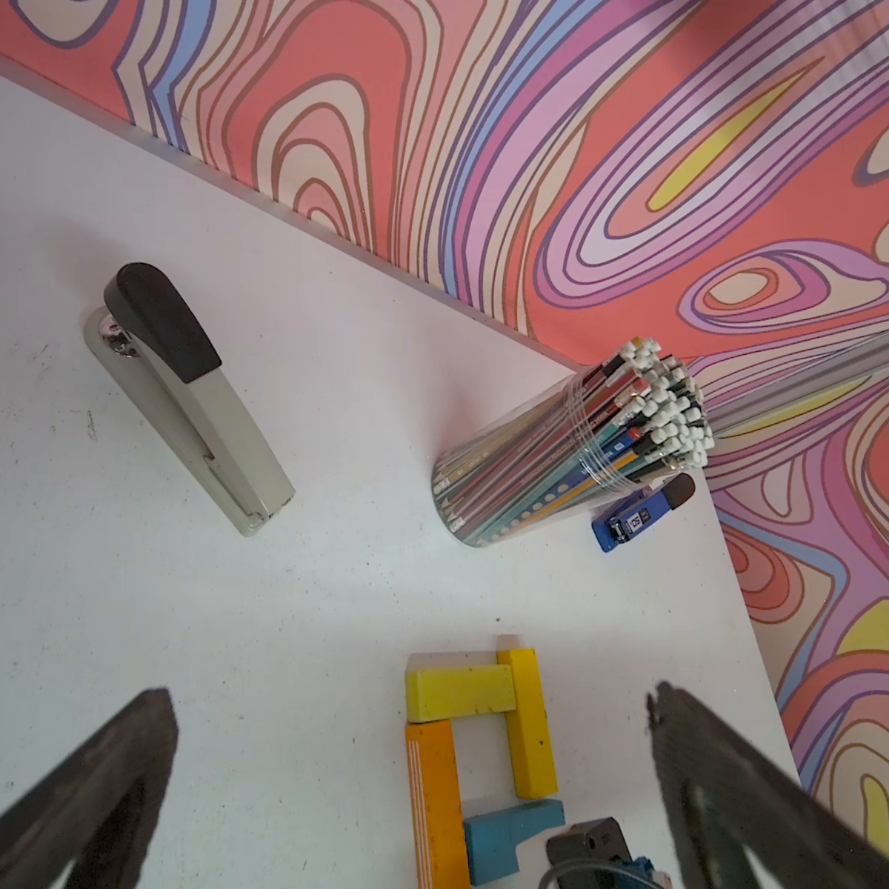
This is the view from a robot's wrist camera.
(1) Gripper needs to face the orange block at x=442, y=862. What's the shift across and up/down?
Solution: 0.019 m right, 0.245 m down
(2) Before approaching the grey stapler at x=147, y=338, how far must I move horizontally and vertically to be lined up?
Solution: 0.135 m left, 0.015 m up
(3) How far is the grey stapler beyond where the jaws currently end, along the gripper axis?
Solution: around 0.187 m
(4) Measured only along the gripper's pointing direction, how far away from the fingertips is the orange block at x=442, y=862?
Solution: around 0.089 m
